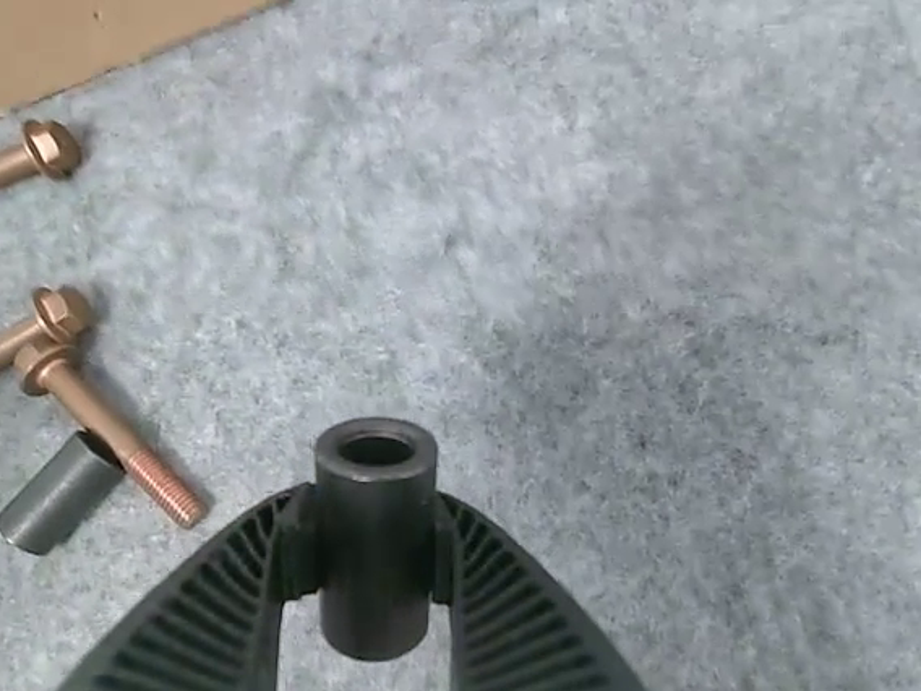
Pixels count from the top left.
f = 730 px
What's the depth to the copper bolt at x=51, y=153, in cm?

The camera is 24.0cm from the copper bolt at x=51, y=153.

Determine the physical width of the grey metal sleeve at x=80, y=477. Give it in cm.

Close to 1.9cm.

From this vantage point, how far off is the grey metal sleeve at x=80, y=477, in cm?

Its depth is about 21.0cm.

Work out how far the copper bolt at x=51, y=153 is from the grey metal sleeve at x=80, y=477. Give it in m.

It comes to 0.109m.

